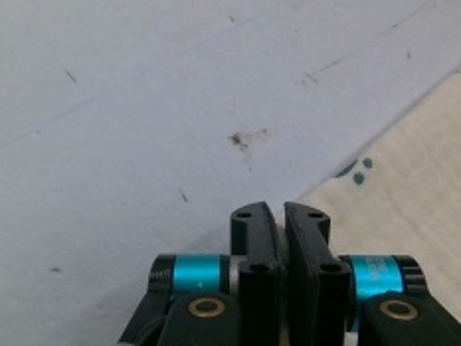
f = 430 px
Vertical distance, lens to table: 0.104m
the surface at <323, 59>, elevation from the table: 0.000m
